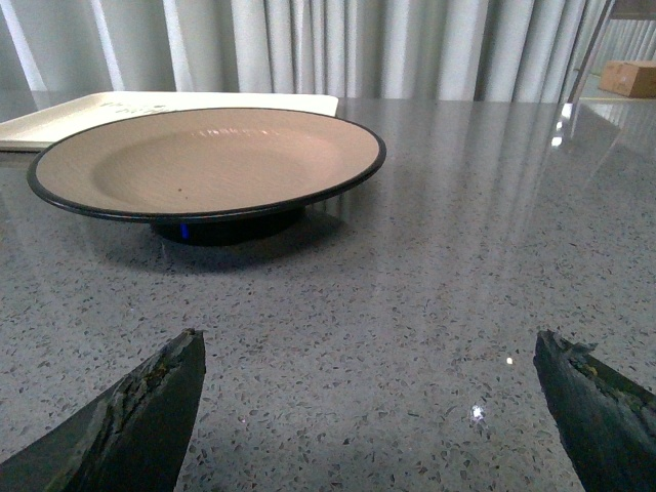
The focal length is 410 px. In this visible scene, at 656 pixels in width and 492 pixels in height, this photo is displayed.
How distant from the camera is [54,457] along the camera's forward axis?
6.0cm

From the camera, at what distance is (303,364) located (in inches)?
6.79

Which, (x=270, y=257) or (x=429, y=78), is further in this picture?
(x=429, y=78)

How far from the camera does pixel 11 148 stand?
0.420m

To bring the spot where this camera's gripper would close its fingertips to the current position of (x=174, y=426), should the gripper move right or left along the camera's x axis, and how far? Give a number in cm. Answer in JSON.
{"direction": "left", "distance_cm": 4.0}

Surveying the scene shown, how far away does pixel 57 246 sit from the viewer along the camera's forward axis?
0.255 m

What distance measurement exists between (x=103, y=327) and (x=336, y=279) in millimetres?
119

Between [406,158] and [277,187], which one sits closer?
[277,187]

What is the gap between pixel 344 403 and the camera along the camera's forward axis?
0.155m

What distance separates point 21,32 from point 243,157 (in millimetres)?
626

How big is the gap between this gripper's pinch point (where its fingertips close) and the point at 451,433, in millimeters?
71

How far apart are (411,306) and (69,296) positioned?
0.177 m

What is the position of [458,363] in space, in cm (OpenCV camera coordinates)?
(5.6, 4.8, 17.4)

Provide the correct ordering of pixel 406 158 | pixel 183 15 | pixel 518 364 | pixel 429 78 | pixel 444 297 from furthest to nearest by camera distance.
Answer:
pixel 429 78 > pixel 183 15 > pixel 406 158 > pixel 444 297 > pixel 518 364

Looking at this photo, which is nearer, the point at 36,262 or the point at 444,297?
the point at 444,297

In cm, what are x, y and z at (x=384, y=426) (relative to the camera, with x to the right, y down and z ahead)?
(2.0, 6.3, 14.7)

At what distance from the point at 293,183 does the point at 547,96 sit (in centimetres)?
59.5

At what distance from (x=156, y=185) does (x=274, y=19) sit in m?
0.469

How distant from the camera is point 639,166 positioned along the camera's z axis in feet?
1.335

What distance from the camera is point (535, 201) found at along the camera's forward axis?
1.076 ft

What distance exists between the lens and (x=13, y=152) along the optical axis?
41.9cm

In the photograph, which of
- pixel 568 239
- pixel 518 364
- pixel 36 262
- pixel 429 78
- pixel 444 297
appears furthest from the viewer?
pixel 429 78

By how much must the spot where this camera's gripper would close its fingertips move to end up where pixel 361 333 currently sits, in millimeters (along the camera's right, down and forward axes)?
(7, 16, 89)

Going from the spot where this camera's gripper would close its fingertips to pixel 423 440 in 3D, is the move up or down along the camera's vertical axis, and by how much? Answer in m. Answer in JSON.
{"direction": "down", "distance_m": 0.044}

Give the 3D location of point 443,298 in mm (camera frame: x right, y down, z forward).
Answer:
(60, 25, 213)

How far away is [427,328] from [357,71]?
57.7 cm

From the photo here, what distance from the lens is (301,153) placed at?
1.075 ft
